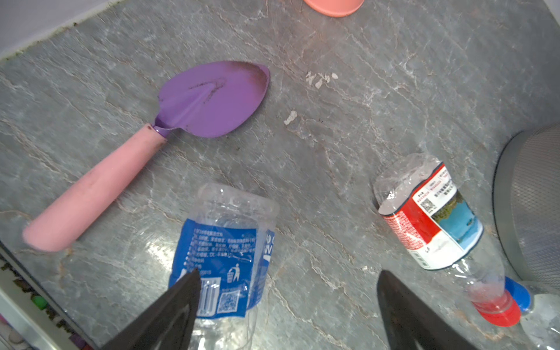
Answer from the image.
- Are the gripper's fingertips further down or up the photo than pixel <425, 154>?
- Down
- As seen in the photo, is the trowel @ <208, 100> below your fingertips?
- No
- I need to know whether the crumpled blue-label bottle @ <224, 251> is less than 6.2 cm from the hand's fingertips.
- Yes
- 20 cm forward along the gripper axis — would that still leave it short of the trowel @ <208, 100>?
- No
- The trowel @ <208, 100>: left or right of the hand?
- Left
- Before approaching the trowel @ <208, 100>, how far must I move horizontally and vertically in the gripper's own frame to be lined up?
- Left by 5.7 cm, up by 6.5 cm
